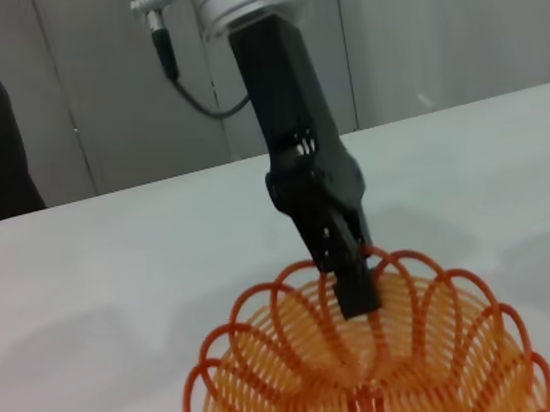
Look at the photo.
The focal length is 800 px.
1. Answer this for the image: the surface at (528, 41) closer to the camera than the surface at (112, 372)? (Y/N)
N
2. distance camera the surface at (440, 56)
134.8 cm
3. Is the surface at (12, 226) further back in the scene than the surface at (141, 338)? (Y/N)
Y
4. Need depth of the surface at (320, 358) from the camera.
42.4 cm
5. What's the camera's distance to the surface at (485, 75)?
121.0 cm
